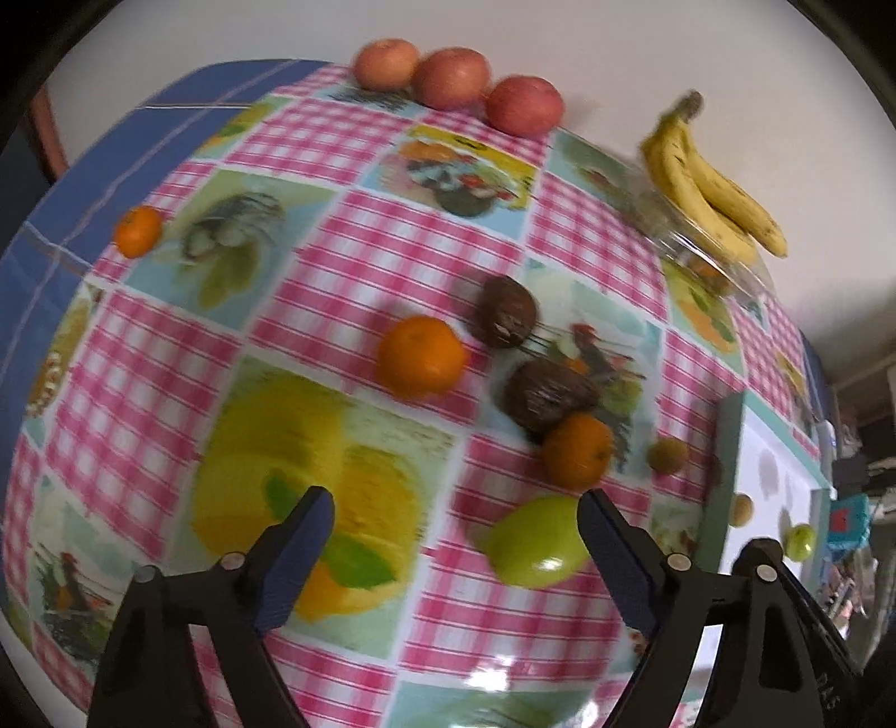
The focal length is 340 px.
(1) With pixel rows counted downward from the top edge, which has the larger row number, the large green fruit seen at [533, 549] or the tiny tangerine seen at [421, 357]?
Solution: The large green fruit
(2) If the items were listed from top to bottom as they appear in the image, would the tiny tangerine seen at [421, 357] come after the large green fruit seen at [533, 549]?
Solution: No
